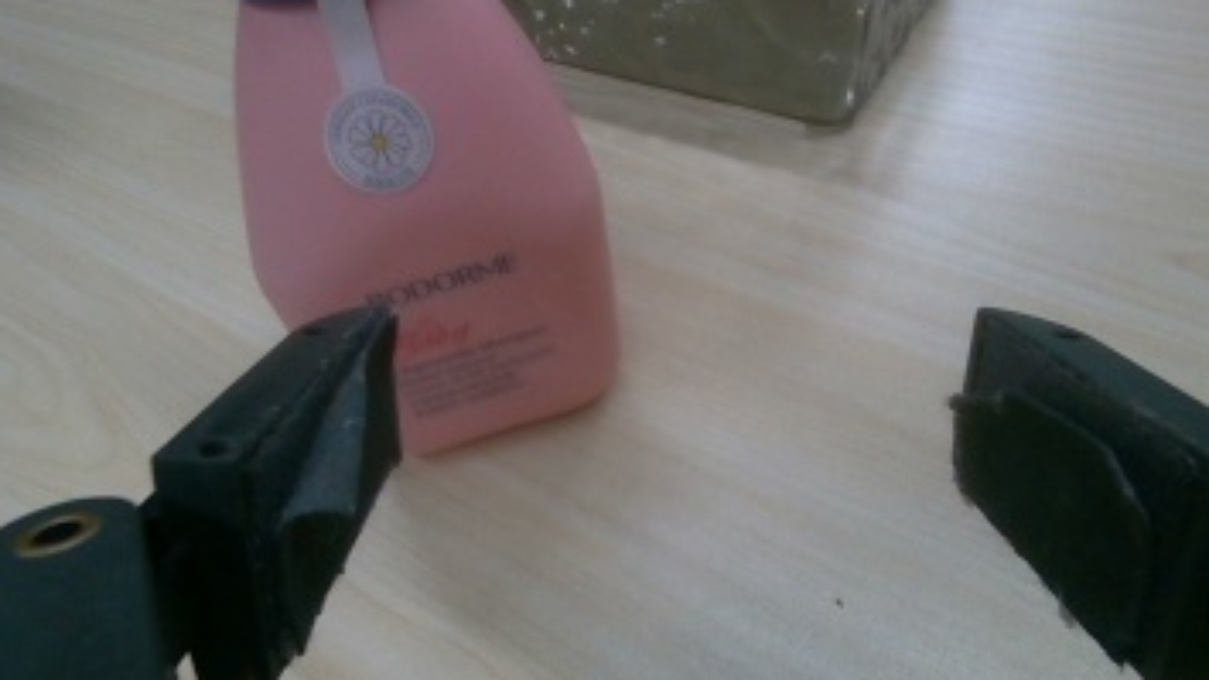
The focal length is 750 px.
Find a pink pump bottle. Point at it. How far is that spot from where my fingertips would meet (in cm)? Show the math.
Where the fingertips would meet: pixel (665, 337), depth ≈ 11.2 cm
Pink pump bottle: pixel (418, 182), depth ≈ 13.0 cm
Forward = object depth − fingertip depth = 13.0 − 11.2 = 1.8 cm
Right of the fingertips ≈ -4.2 cm
Down from the fingertips ≈ -2.6 cm
Straight-line distance = √(forward² + right² + down²) = √(1.8² + (-4.2)² + (-2.6)²) = 5.3 cm
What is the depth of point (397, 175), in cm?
12.8
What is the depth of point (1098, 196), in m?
0.222
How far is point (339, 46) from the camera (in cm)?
11.8
